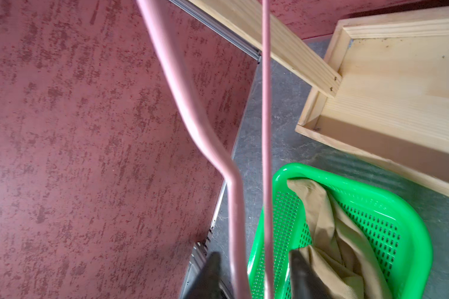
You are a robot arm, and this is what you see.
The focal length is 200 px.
The Euclidean distance from the gripper fingertips to the green basket at [387, 220] is 34 cm.
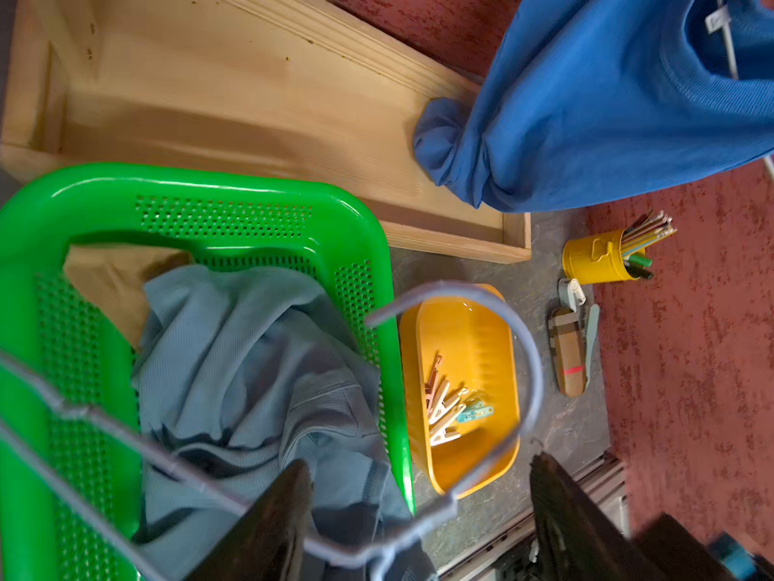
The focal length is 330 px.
The Euclidean distance from the gripper fingertips to the basket at [239, 221] is 29 cm.
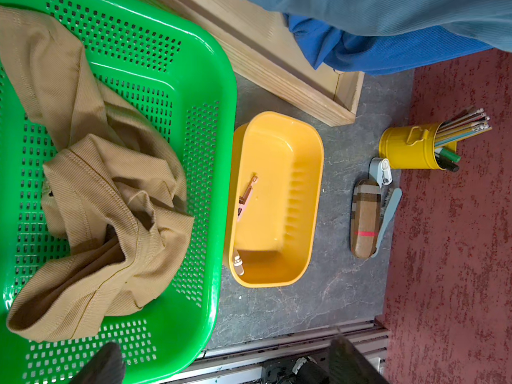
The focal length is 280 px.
The Euclidean distance from the gripper fingertips to the yellow tray at [277, 147] is 44 cm.
